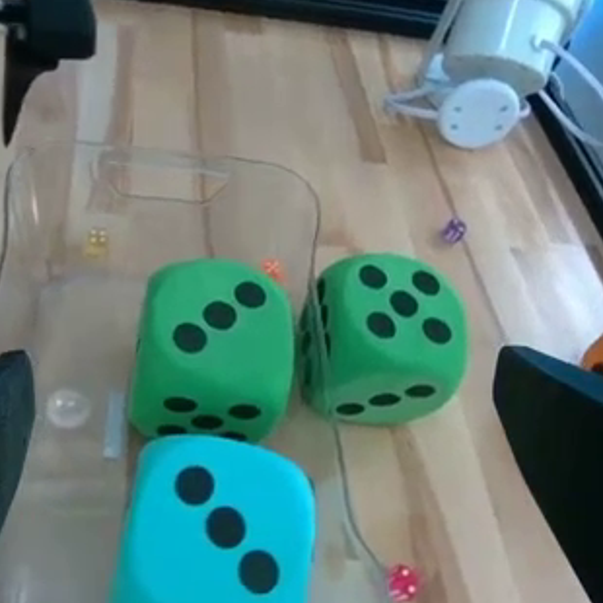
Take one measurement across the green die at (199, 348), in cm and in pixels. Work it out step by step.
Physical size ≈ 7.6 cm
Edges: (139, 346), (293, 352)
Size in pixels = sqrt((293 - 139)^2 + (352 - 346)^2) = 154 px
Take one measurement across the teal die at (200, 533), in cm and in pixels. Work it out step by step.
Physical size ≈ 7.9 cm
Edges: (123, 533), (314, 533)
Size in pixels = 314 - 123 = 191 px
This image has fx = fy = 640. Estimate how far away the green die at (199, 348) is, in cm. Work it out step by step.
Depth = focal length * physical size / size in pixels = 640 * 7.6 / 154 = 31.6 cm
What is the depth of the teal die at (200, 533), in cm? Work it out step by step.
Depth = focal length * physical size / size in pixels = 640 * 7.9 / 191 = 26.5 cm
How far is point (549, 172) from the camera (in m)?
0.585
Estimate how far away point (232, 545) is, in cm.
25.9
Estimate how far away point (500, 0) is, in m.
0.521
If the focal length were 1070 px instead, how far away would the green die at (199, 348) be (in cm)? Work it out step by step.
Depth = focal length * physical size / size in pixels = 1070 * 7.6 / 154 = 52.8 cm
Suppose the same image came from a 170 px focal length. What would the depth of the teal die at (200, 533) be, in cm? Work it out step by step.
Depth = focal length * physical size / size in pixels = 170 * 7.9 / 191 = 7.0 cm
